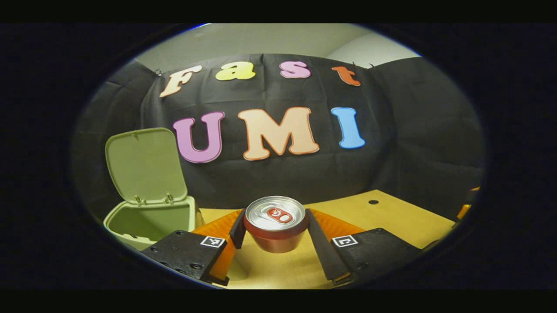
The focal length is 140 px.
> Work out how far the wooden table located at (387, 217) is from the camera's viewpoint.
43.3 centimetres.
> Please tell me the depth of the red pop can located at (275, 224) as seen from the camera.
10.9 centimetres.
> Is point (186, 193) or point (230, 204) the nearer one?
Point (186, 193).
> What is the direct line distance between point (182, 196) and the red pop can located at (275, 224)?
24.2 centimetres.
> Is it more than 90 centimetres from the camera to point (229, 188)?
No.
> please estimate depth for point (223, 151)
60.1 centimetres.
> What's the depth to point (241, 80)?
60.9 centimetres.
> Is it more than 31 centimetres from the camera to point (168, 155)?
No.
